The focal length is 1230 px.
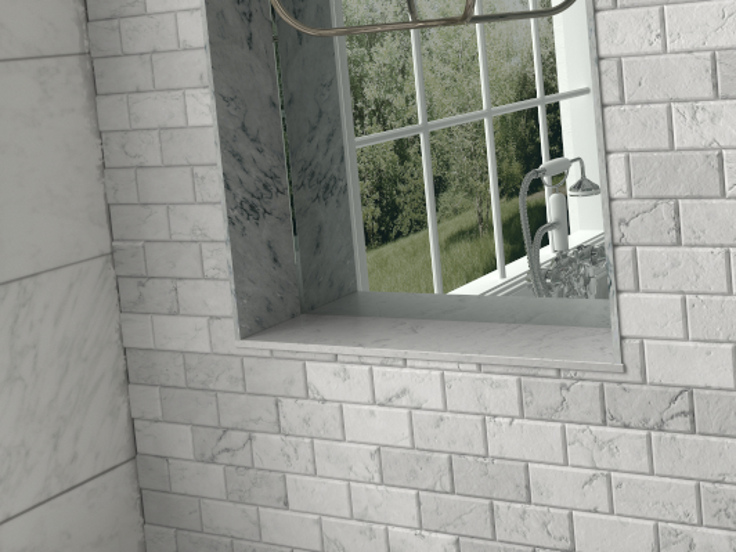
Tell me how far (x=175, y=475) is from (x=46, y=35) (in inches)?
32.5

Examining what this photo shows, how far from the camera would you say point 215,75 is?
2067 millimetres

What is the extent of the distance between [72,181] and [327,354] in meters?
0.56

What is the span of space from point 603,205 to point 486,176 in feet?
1.11

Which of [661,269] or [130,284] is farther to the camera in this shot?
[130,284]

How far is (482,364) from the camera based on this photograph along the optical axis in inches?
74.9

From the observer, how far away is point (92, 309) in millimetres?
2243

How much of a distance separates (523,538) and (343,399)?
37cm

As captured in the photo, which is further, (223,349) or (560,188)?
(223,349)

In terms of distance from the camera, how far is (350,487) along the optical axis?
2.09m

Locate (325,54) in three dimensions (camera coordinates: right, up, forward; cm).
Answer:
(-8, 39, 215)

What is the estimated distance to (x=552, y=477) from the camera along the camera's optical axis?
1.88 metres

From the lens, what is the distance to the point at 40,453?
2.16 m

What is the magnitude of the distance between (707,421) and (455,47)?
2.38ft

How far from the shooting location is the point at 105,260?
7.43ft

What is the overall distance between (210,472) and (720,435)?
94 cm

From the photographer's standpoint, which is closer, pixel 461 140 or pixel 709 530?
pixel 709 530

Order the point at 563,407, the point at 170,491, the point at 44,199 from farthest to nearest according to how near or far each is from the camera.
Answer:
the point at 170,491
the point at 44,199
the point at 563,407

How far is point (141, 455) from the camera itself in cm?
234

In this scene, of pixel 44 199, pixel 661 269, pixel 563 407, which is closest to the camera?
pixel 661 269

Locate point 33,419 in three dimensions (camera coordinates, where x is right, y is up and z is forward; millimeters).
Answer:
(-564, -239, 2143)

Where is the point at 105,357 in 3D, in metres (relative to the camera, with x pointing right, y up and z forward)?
(-0.47, -0.14, 2.28)

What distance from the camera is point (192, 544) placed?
2318mm
